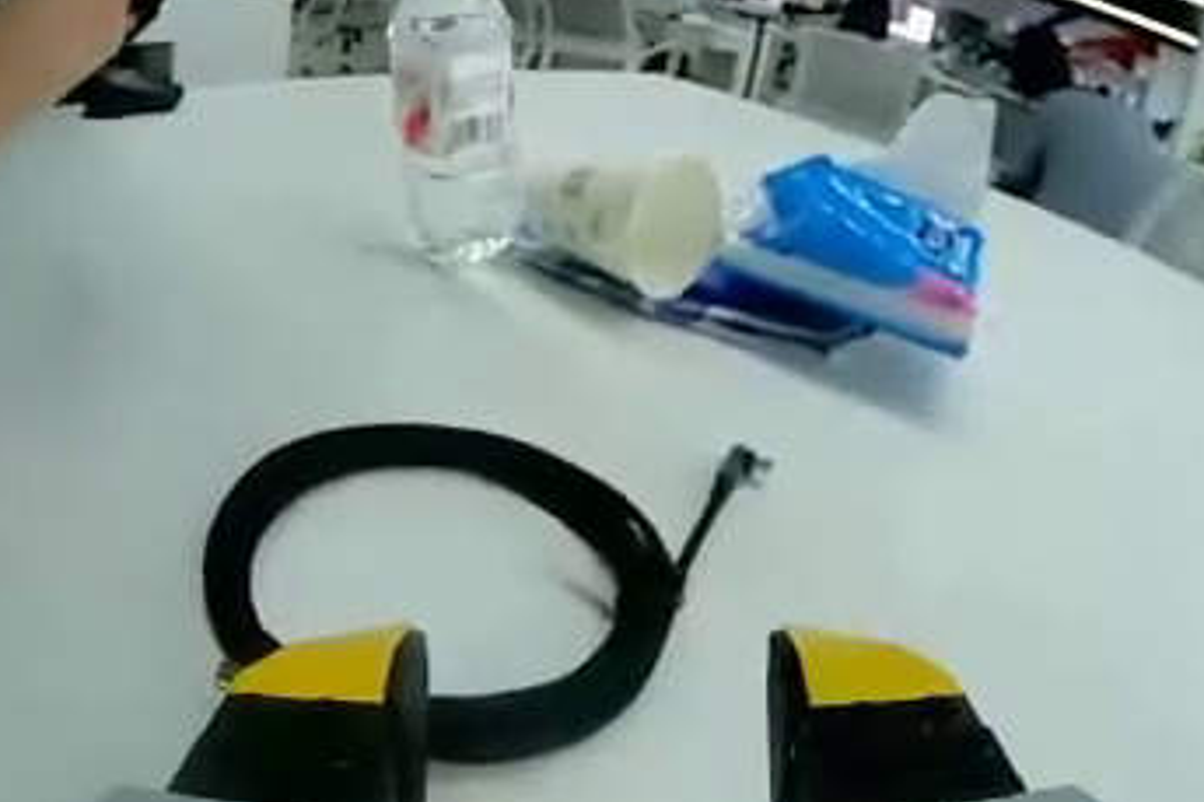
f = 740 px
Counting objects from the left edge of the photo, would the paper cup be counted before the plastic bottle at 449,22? no
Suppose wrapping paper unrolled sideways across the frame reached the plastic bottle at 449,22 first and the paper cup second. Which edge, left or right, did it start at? left
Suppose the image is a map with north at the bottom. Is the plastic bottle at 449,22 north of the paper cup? no
